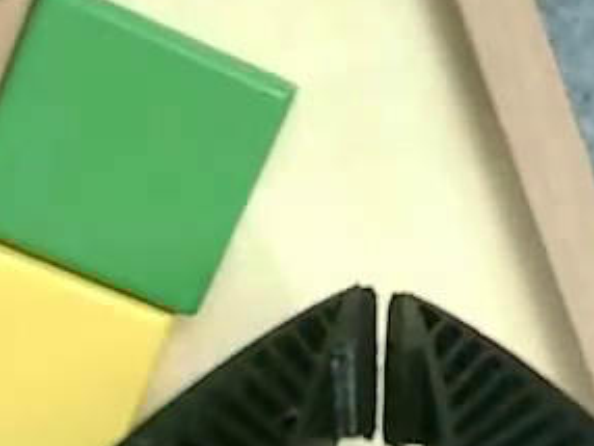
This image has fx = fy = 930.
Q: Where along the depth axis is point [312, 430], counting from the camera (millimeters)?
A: around 103 mm
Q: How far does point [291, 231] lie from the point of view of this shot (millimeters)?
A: around 139 mm
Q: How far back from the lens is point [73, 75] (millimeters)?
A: around 128 mm
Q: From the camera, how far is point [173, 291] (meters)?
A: around 0.135 m
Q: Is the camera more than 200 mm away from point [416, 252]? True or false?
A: false
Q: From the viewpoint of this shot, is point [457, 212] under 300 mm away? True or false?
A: true
